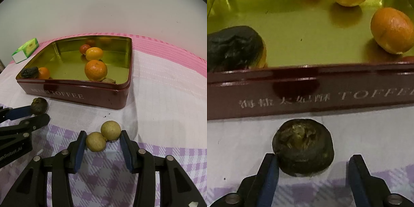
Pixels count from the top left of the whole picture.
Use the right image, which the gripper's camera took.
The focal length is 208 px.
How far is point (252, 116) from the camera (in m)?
0.137
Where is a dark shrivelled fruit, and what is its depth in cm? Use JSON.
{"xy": [229, 49], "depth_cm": 8.9}
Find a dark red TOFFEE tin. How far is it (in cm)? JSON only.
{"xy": [328, 98], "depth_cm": 12.7}
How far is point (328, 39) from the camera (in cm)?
17.5
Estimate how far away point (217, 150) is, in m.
0.127
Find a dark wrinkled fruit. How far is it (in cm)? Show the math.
Pixel: (303, 152)
Endpoints: (274, 152), (332, 142)
Size in pixels = √((332 − 274)² + (152 − 142)²) = 59 px
Physical size ≈ 3.4 cm
Distance = focal length × physical size ÷ size in pixels = 208 × 3.4 ÷ 59 = 12.0 cm
